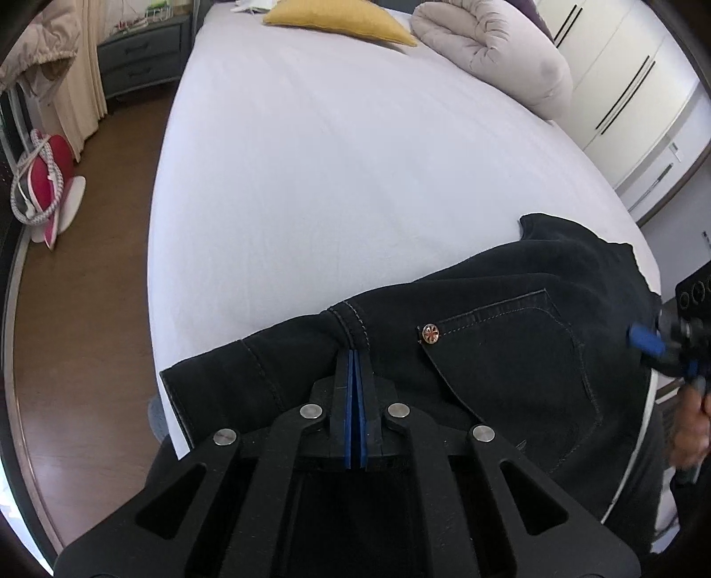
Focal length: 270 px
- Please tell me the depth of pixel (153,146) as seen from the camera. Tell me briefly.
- I'd say 98.2 centimetres.
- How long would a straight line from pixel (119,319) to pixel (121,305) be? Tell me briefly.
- It's about 5.0 centimetres.
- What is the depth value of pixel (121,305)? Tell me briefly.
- Somewhere near 69.5 centimetres.
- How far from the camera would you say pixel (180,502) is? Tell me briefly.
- It's roughly 4.4 centimetres from the lens.
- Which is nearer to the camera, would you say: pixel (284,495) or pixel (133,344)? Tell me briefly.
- The nearer one is pixel (284,495).
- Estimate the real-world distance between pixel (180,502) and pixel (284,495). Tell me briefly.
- Close to 3.0 centimetres.
